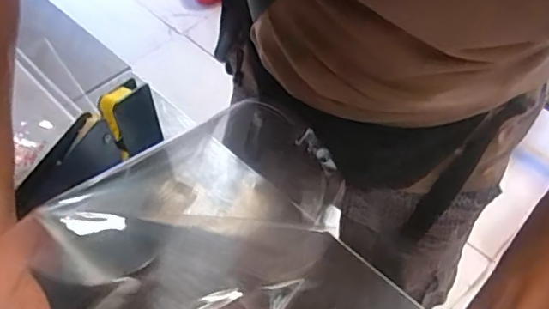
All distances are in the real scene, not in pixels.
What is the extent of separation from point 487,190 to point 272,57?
0.904 feet

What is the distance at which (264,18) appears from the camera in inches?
16.10

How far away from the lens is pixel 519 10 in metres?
0.258

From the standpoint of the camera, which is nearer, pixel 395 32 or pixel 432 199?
pixel 395 32

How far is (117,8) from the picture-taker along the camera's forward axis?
223.1cm

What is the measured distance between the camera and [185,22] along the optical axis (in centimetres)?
183.9

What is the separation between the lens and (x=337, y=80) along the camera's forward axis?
0.404m

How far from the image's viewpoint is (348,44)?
1.206 feet

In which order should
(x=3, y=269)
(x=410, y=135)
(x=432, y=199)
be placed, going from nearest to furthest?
1. (x=3, y=269)
2. (x=410, y=135)
3. (x=432, y=199)

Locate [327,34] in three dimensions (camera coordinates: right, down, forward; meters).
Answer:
(0.036, -0.082, 0.370)

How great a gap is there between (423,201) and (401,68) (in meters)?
0.242

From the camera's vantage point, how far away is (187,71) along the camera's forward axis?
1.806m

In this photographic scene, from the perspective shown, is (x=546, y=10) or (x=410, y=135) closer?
(x=546, y=10)

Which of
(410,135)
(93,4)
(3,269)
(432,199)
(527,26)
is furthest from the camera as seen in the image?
(93,4)

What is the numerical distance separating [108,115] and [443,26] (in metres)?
0.259

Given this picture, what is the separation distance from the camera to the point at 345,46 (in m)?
0.370

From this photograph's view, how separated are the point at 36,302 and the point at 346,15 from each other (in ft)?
0.800

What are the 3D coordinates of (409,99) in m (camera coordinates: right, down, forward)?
(0.102, -0.041, 0.407)

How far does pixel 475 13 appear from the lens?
269mm

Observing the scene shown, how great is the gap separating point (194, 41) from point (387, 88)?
4.942ft

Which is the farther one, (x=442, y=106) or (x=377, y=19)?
(x=442, y=106)

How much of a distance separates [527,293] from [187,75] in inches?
63.42

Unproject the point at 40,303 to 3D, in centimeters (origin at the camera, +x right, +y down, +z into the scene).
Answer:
(-10.6, 6.8, 24.6)
